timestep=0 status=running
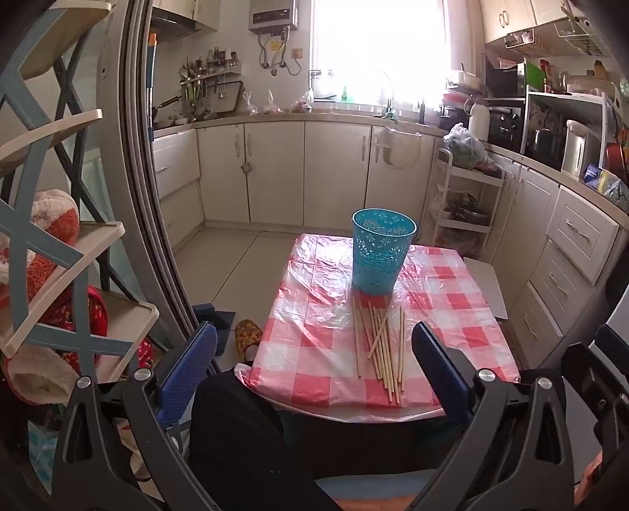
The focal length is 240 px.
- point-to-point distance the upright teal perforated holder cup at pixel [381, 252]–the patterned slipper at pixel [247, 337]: 59.3 cm
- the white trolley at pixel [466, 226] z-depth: 110.4 cm
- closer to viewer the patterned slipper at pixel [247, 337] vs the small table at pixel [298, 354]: the small table
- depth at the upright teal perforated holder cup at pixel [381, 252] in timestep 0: 45.2 cm
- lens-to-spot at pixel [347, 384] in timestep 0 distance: 33.6 cm
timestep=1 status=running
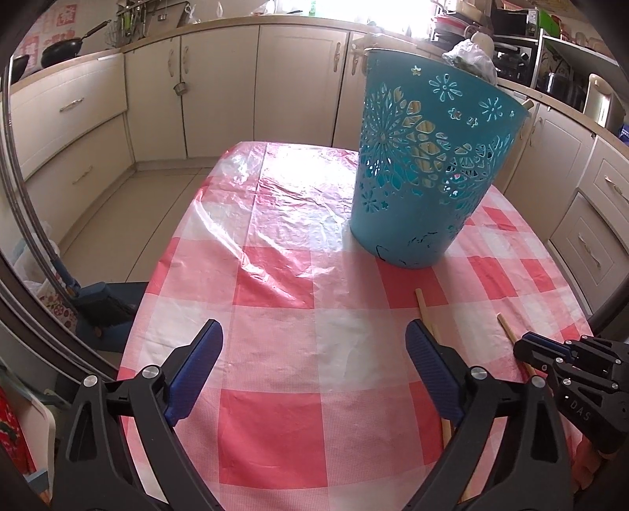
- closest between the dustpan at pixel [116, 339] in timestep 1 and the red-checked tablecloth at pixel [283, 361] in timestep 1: the red-checked tablecloth
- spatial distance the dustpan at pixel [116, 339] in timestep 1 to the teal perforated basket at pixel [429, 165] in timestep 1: 69.9 cm
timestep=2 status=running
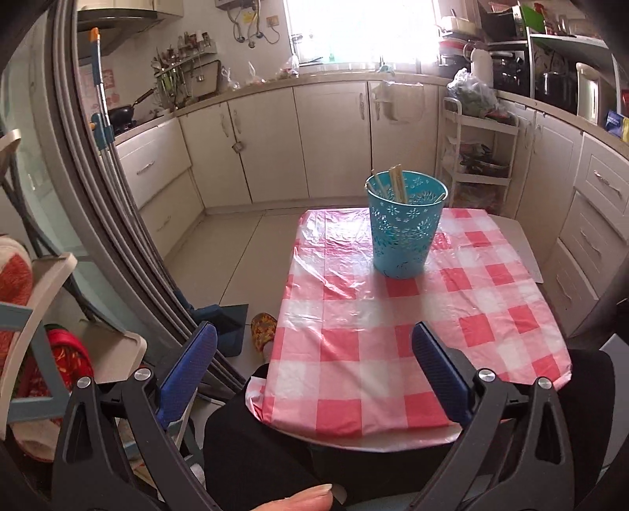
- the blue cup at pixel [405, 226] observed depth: 33.4 cm
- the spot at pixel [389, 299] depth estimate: 38.7 cm
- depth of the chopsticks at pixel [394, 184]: 39.3 cm
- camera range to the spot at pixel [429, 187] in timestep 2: 37.8 cm
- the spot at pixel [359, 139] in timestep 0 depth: 122.2 cm
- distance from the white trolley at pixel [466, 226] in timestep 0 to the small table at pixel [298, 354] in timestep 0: 116.0 cm
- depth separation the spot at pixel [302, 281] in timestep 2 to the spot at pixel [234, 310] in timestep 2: 51.2 cm
